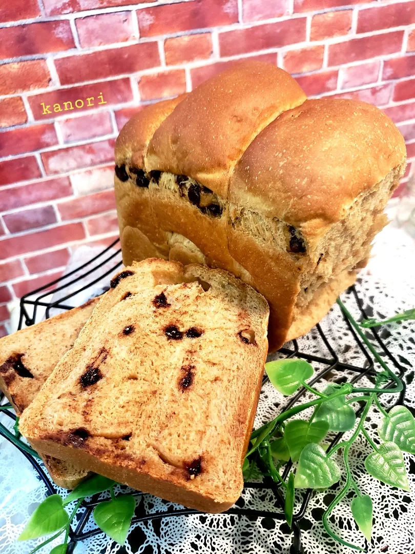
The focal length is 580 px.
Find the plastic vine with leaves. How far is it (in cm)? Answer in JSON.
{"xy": [326, 421], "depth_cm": 29.3}
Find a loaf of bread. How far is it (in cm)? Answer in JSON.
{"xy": [258, 187], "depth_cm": 31.4}
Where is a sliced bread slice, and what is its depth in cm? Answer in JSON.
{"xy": [161, 386], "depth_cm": 31.5}
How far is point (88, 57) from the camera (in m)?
0.472
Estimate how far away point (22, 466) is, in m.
0.369
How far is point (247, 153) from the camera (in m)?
0.323
